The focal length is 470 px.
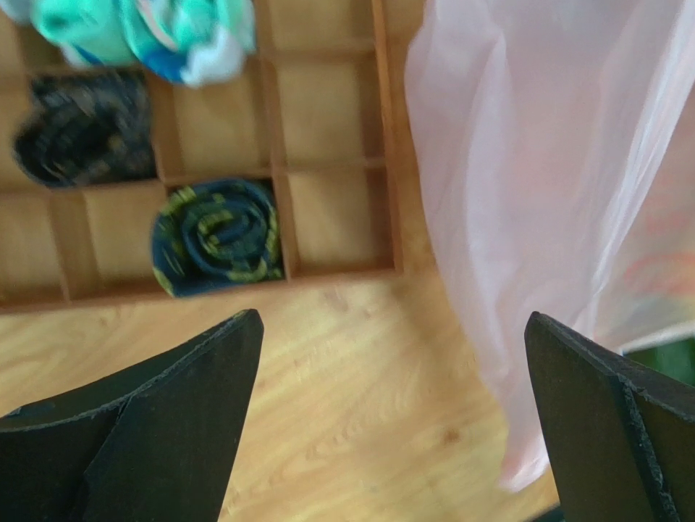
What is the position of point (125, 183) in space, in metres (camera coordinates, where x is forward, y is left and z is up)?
(0.360, 0.160, 0.056)

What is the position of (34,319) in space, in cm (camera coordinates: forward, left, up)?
(43.5, 27.0, -5.1)

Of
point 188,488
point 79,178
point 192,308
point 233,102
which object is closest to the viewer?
point 188,488

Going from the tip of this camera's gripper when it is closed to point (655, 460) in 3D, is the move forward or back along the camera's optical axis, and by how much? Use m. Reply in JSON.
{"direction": "back", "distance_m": 0.078}

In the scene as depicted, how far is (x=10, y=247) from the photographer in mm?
421

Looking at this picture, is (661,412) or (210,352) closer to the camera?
(661,412)

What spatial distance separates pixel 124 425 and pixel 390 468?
0.403 meters

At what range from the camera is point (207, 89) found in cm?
39.3

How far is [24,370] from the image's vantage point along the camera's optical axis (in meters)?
0.442

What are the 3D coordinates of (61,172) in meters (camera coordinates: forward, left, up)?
(0.348, 0.198, 0.062)

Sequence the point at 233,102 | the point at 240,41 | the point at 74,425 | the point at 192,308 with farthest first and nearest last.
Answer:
the point at 192,308, the point at 233,102, the point at 240,41, the point at 74,425

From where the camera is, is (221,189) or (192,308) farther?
(192,308)

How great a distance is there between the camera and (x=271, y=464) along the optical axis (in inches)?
17.38

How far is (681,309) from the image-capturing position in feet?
1.093

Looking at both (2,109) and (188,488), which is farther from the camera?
(2,109)

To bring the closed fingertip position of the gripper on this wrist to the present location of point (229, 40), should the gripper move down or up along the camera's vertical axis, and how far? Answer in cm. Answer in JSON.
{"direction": "up", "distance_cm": 15.7}

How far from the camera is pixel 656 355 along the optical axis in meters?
0.348

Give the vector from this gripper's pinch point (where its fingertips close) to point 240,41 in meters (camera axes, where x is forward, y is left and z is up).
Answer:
(0.174, 0.085, 0.167)

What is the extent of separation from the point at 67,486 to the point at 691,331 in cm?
40.4

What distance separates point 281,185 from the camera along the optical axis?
0.368 metres

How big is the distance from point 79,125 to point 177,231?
9.5cm

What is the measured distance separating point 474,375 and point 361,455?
0.424ft

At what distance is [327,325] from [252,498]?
0.183 meters

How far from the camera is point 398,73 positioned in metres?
0.384

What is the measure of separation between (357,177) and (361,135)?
34 mm

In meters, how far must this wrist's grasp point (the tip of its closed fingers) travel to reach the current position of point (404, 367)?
0.286

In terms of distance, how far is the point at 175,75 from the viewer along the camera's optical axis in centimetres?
31.9
